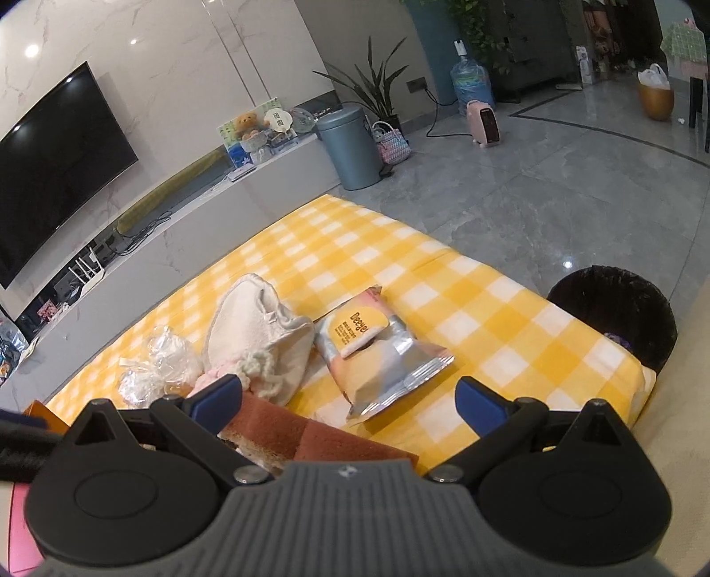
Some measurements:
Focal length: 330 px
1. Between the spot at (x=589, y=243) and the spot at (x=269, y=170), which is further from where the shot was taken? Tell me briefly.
The spot at (x=269, y=170) sits farther back.
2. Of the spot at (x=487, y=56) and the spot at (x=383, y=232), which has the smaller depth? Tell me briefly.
It looks like the spot at (x=383, y=232) is nearer.
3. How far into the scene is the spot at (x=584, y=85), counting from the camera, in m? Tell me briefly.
Somewhere near 1.940m.
